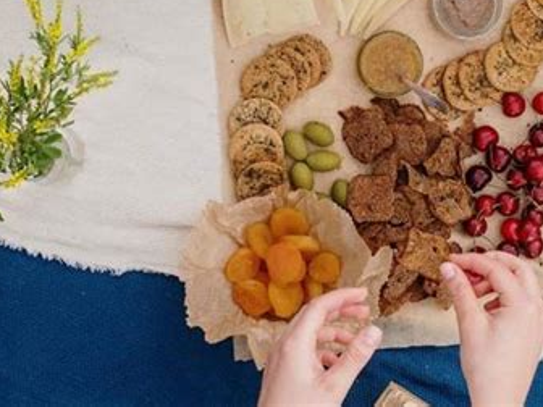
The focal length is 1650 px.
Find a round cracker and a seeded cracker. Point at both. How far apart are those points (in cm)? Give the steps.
Round cracker: at (269, 79), depth ≈ 155.6 cm
Seeded cracker: at (366, 133), depth ≈ 155.3 cm
Difference in the image plane ≈ 10.4 cm
Depth difference = 155.6 - 155.3 = 0.3 cm
Straight-line distance = √(difference in the image plane² + depth difference²) = √(10.4² + 0.3²) = 10.4 cm
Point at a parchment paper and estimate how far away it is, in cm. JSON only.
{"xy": [231, 236], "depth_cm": 154.3}
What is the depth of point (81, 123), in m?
1.571
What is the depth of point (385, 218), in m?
1.532
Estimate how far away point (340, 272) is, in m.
1.510
